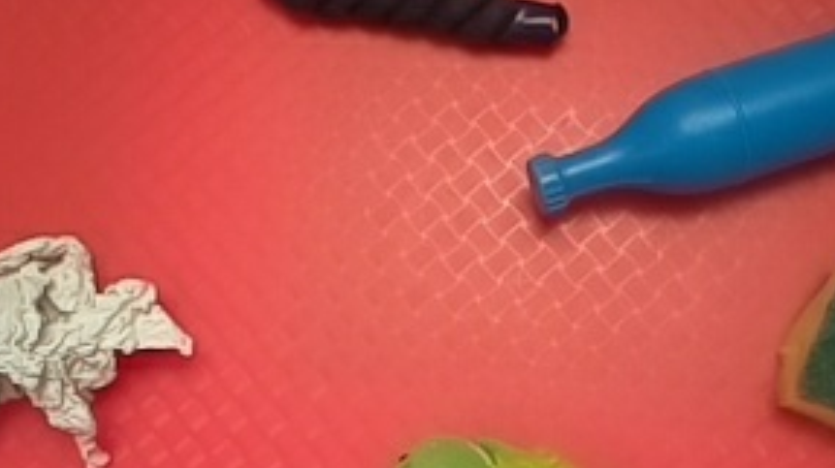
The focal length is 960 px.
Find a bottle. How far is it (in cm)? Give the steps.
Location: (775, 111)
Endpoints: (707, 74), (744, 181)
Apparent size = √((744 - 707)² + (181 - 74)²) = 113 px
Actual size ≈ 3.3 cm
Depth = focal length × actual size / apparent size = 960 × 3.3 / 113 = 28.0 cm
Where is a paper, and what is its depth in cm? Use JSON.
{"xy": [30, 329], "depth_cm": 27.1}
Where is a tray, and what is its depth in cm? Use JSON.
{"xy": [315, 184], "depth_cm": 30.5}
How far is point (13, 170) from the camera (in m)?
0.309
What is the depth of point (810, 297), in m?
0.296
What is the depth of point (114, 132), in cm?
30.9
